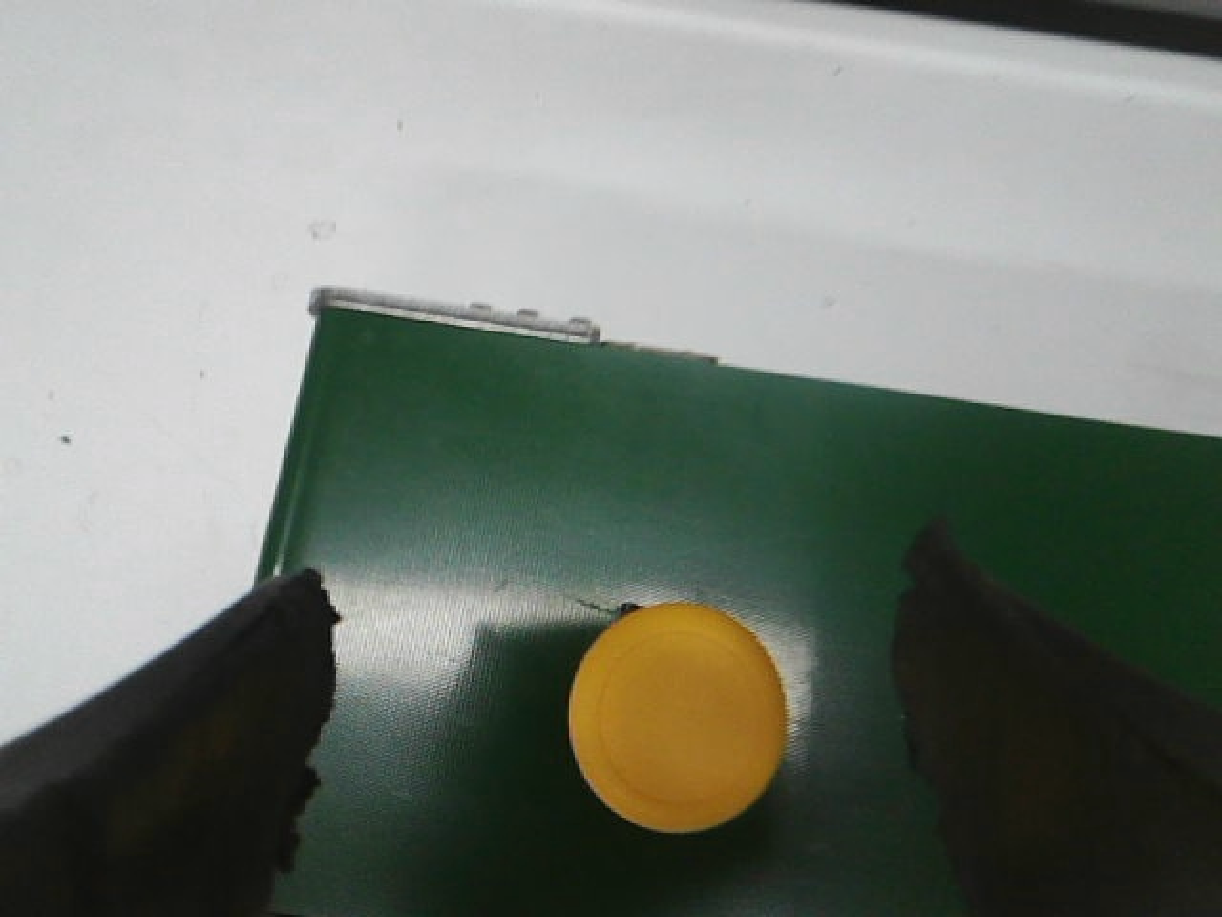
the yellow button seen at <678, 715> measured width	4 centimeters.
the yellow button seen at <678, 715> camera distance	16 centimeters.
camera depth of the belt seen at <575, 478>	24 centimeters.
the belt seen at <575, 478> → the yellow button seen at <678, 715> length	9 centimeters.
